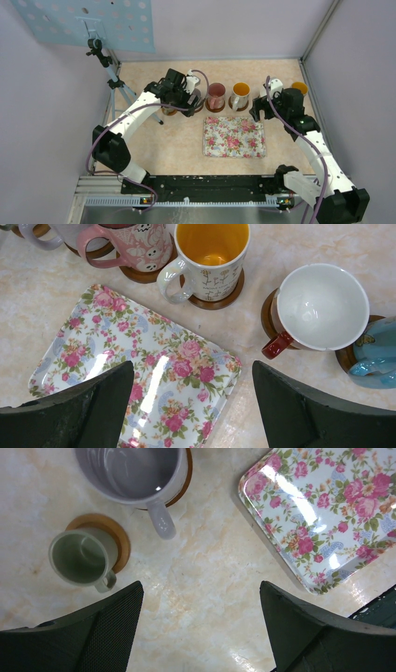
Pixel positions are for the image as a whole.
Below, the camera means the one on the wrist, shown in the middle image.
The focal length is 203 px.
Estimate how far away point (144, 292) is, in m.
0.356
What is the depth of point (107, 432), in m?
0.104
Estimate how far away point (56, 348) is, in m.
0.341
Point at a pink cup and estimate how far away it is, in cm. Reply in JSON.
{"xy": [140, 245], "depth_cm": 27.0}
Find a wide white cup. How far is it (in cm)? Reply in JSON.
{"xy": [322, 306], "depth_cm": 30.7}
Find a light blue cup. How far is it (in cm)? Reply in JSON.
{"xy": [376, 354], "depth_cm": 26.3}
